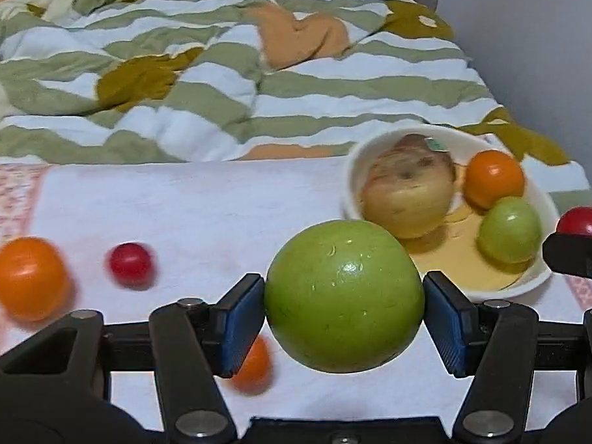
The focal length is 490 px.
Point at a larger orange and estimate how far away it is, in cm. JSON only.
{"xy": [29, 273], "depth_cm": 25.4}
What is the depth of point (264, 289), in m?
0.14
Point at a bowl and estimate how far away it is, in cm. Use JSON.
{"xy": [449, 247], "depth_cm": 39.6}
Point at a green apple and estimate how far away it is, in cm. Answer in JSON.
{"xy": [344, 300], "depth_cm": 12.8}
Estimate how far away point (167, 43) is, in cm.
86.6
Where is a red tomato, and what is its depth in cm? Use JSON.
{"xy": [579, 221], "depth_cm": 20.1}
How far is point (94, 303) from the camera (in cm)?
29.3
